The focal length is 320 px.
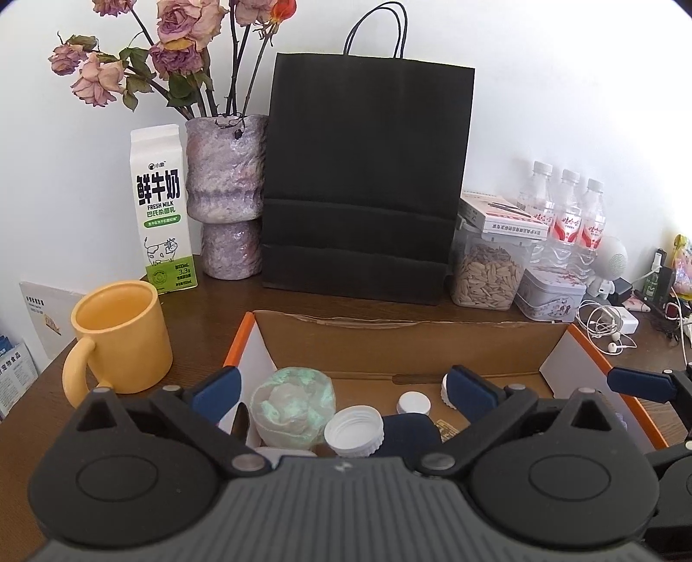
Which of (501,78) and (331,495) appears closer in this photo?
(331,495)

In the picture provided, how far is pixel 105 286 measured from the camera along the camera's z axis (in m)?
0.27

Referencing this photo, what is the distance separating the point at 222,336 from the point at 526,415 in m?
0.34

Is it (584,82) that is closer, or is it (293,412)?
(293,412)

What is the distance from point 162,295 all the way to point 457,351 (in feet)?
1.30

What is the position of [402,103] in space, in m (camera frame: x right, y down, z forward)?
(0.071, -0.226, 0.344)

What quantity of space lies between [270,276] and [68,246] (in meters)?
0.62

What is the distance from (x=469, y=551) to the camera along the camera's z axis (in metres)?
0.03

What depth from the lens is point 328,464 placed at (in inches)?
2.26

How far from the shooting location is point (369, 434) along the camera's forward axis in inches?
8.00

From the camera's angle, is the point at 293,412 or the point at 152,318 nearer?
the point at 293,412

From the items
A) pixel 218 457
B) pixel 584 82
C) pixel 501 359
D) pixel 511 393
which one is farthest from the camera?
pixel 584 82

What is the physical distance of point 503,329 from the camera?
28.5 cm

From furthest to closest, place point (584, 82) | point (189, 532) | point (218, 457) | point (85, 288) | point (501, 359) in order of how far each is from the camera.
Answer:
point (85, 288) > point (584, 82) > point (501, 359) > point (218, 457) > point (189, 532)

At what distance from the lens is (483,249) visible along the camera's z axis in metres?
0.41

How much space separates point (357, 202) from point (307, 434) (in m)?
0.30

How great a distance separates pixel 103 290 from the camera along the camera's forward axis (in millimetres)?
269

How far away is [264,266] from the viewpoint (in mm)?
450

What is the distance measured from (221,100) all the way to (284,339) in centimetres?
39.0

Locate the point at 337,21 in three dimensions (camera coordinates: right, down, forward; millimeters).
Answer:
(-10, -415, 374)

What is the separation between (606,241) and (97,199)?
1044mm

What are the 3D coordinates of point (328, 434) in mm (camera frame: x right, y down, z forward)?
(-11, 99, 205)

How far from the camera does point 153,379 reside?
26.4 cm
